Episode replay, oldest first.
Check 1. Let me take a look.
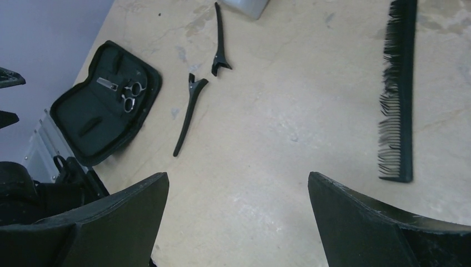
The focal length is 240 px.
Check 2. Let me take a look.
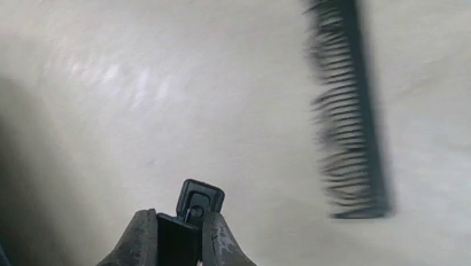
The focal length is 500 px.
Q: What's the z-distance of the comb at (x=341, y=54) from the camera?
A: 0.213 meters
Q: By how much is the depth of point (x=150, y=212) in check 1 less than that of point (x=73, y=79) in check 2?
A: 0.118 meters
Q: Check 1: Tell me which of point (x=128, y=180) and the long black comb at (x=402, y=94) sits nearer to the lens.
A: The long black comb at (x=402, y=94)
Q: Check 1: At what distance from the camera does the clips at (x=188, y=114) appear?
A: 0.331 meters
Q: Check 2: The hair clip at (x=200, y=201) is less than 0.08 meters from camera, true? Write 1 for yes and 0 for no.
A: 0
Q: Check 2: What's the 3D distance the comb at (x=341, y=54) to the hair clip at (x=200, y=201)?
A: 0.098 meters
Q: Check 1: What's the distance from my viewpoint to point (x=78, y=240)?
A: 0.066 meters
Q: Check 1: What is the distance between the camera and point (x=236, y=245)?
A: 0.265 meters
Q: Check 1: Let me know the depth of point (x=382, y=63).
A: 0.223 meters
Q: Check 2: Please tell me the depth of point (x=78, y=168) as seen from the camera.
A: 0.233 meters
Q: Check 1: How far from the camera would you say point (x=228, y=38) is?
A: 0.327 meters
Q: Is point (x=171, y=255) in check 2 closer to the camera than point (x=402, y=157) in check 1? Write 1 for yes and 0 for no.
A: 1
